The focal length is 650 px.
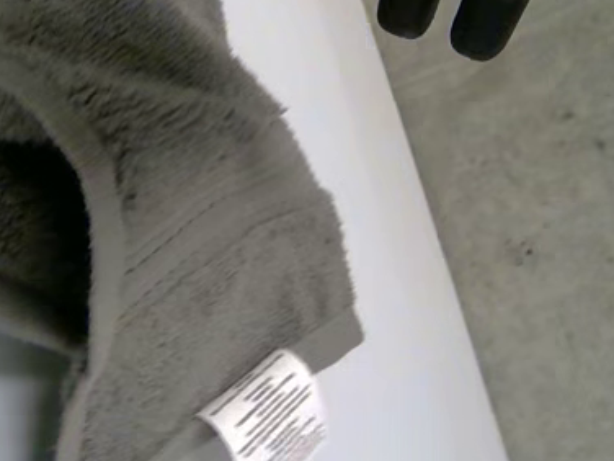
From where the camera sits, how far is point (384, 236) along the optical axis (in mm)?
538

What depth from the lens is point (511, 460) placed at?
0.64 m

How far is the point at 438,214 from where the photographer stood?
2.236ft

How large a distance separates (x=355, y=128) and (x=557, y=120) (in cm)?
21.2

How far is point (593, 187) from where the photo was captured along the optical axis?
0.62 meters

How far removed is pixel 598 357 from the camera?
2.009 ft

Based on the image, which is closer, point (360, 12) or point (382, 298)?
point (382, 298)

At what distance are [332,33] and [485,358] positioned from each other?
343mm

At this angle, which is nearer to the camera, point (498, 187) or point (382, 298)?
point (382, 298)

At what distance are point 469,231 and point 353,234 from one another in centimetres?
22.6

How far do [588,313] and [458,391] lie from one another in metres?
0.14

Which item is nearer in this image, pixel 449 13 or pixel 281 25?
pixel 281 25

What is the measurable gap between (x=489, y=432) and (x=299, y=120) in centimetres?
34.6

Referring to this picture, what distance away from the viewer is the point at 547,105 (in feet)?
2.10

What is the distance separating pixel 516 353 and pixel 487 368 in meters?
0.03

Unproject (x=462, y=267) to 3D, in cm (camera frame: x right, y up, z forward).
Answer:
(15.3, -3.5, 66.8)

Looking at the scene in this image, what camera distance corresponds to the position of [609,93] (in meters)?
0.62

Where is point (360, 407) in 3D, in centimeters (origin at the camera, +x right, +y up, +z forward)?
(3.0, -10.4, 39.8)

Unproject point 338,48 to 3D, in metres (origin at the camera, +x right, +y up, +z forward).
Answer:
(0.029, 0.170, 0.597)

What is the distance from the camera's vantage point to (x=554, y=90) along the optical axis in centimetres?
63.9

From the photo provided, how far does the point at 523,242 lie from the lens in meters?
0.65
